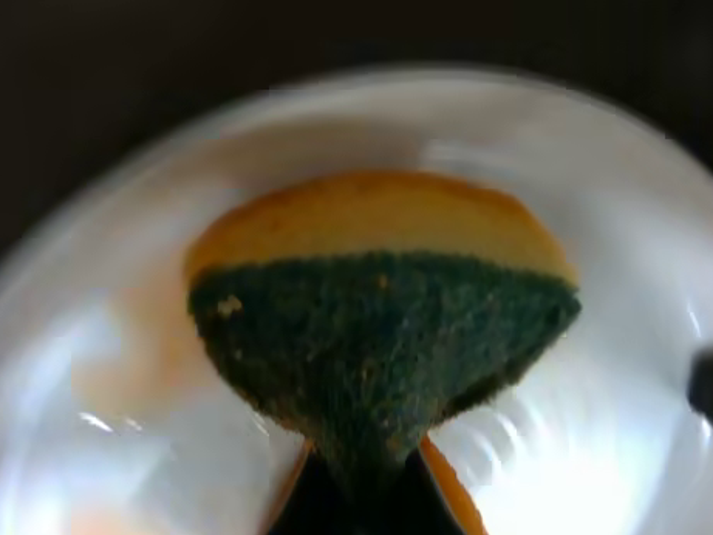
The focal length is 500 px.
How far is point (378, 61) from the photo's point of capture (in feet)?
0.329

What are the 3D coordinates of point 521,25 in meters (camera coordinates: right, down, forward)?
(0.035, -0.052, 0.106)

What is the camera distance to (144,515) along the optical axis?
4.38 inches

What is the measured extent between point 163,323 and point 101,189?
0.029 metres

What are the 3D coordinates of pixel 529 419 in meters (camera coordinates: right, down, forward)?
(0.044, 0.039, 0.125)

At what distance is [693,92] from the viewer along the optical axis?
11.9cm

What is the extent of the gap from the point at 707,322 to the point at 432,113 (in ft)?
0.303

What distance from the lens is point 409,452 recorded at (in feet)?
0.251

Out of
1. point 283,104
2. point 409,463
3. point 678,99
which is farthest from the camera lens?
point 678,99

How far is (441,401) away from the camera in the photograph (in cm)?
8.1

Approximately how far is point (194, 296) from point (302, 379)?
25 millimetres

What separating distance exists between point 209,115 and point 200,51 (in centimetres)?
1.1

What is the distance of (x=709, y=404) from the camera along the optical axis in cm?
12.4

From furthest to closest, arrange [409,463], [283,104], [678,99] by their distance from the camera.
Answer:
[678,99]
[283,104]
[409,463]

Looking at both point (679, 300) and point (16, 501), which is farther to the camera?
point (679, 300)

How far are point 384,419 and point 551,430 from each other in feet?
0.233

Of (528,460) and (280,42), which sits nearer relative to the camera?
(280,42)

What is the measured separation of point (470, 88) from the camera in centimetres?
10.2

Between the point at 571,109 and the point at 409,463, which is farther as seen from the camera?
the point at 571,109

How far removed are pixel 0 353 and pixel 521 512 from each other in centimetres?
12.6

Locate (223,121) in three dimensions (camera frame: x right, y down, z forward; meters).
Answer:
(-0.025, -0.027, 0.095)

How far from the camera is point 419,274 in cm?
7.9

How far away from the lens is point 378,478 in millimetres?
78
